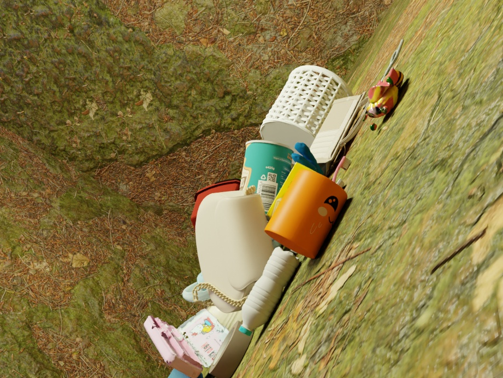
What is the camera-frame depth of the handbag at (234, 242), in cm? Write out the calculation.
Edge pixels: (229, 191), (236, 311)
True size across the view ~ 21.4 cm
Size in the image = sqrt((236 - 229)**2 + (311 - 191)**2) = 120 px
Focal length ~ 500 px
Depth = focal length * true size / size in the image = 500 * 21.4 / 120 = 89.2 cm
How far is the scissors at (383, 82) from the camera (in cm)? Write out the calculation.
Edge pixels: (401, 39), (385, 114)
True size across the view ~ 15.3 cm
Size in the image = sqrt((401 - 385)**2 + (114 - 39)**2) = 77 px
Depth = focal length * true size / size in the image = 500 * 15.3 / 77 = 99.4 cm
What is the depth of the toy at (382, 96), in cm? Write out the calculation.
Edge pixels: (391, 68), (379, 117)
True size across the view ~ 7.7 cm
Size in the image = sqrt((391 - 379)**2 + (117 - 68)**2) = 50 px
Depth = focal length * true size / size in the image = 500 * 7.7 / 50 = 77.0 cm
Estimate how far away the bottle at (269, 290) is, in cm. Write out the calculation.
Edge pixels: (289, 251), (243, 332)
True size across the view ~ 14.1 cm
Size in the image = sqrt((289 - 243)**2 + (332 - 251)**2) = 93 px
Depth = focal length * true size / size in the image = 500 * 14.1 / 93 = 75.8 cm
